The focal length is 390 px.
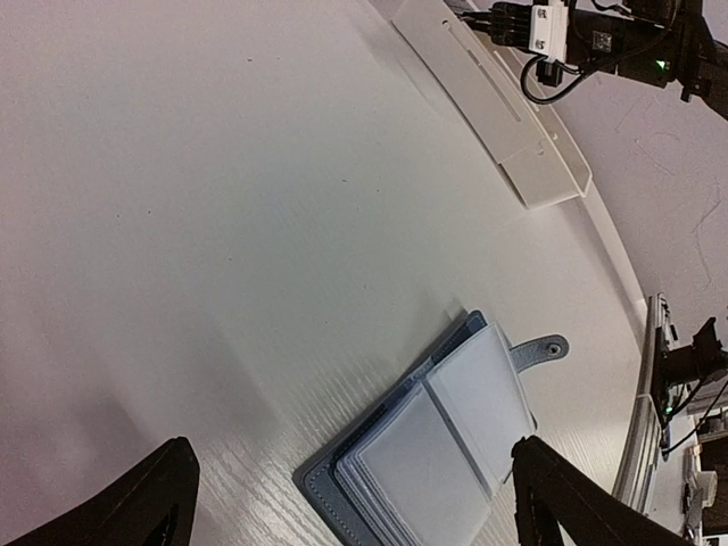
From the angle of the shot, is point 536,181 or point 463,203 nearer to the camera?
point 463,203

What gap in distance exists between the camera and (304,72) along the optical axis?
242mm

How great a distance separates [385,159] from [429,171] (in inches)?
1.76

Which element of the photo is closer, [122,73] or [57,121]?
[57,121]

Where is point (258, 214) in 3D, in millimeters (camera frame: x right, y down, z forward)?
(-46, -26, 185)

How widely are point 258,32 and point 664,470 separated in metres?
0.765

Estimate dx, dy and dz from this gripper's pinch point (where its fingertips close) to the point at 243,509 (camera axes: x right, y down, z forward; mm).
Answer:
(-44, 45, 39)

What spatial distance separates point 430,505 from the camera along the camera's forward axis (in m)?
0.170

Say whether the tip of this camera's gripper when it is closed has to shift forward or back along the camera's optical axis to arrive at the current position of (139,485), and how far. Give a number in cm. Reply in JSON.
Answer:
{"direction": "back", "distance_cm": 2.6}

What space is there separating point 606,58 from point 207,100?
1.064 feet

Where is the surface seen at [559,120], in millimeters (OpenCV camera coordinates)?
(230, -164, 371)

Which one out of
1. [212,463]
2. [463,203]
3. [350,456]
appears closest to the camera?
[212,463]

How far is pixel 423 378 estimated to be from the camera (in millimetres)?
201

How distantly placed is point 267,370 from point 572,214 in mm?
459

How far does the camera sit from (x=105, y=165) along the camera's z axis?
5.72 inches

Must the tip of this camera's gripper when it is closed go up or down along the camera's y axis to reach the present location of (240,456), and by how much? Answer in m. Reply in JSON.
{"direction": "down", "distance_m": 0.024}

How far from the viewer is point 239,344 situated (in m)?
0.158

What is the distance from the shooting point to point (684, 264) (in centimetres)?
56.6

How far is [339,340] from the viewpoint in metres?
0.187

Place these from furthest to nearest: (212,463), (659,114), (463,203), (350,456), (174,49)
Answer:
(659,114)
(463,203)
(174,49)
(350,456)
(212,463)

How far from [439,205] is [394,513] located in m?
0.205

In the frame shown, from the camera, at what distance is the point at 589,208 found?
53.0 centimetres

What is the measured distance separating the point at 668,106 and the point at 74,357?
2.682 ft

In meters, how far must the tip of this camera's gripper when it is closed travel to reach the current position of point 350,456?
0.073

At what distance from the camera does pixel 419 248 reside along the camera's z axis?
0.806ft

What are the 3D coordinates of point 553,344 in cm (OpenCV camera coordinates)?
(14.0, 5.4, 24.3)
